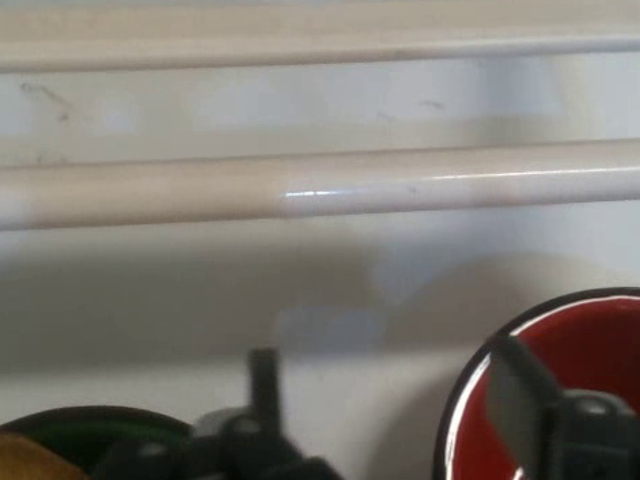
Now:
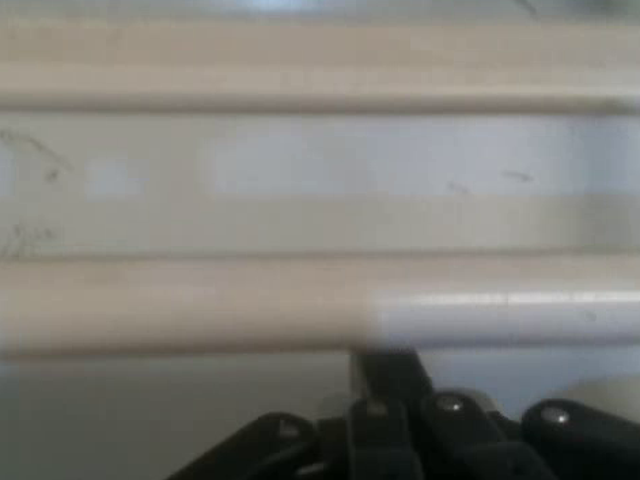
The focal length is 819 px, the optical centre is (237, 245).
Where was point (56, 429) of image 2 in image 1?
[75, 305]
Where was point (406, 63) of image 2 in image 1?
[280, 28]
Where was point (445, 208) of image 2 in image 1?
[374, 132]
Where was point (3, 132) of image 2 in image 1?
[23, 85]
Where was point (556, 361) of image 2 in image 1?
[455, 245]
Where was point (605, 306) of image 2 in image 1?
[424, 183]
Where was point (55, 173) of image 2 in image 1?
[65, 115]
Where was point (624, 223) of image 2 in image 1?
[517, 139]
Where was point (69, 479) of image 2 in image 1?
[87, 340]
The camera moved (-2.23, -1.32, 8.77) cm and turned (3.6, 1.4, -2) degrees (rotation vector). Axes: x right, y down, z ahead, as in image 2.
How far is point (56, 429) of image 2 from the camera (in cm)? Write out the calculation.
Match in image 1: (75, 305)
Lens distortion: small
With the camera's turn undone = (75, 305) rotated by (-3.6, -1.4, 2) degrees = (50, 351)
Disparity in y = 351 − 429 = -78 px
Pixels from centre = 351 − 245 = 106 px
Depth = (focal length × move down − pixels from centre × move ahead) / disparity = (819 × (-1.32) − 106 × 8.77) / (-78) = (-1081.08 − 929.62) / (-78) = -2010.7 / (-78) = 25.8 cm
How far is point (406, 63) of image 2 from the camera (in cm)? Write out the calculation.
Match in image 1: (280, 28)
Lens distortion: small
With the camera's turn undone = (280, 28) rotated by (-3.6, -1.4, 2) degrees = (266, 84)
Disparity in x = 266 − 406 = -140 px
Pixels from centre = 266 − 237 = 29 px
Depth = (focal length × move right − pixels from centre × move ahead) / disparity = (819 × (-2.23) − 29 × 8.77) / (-140) = (-1826.37 − 254.33) / (-140) = -2080.7 / (-140) = 14.9 cm
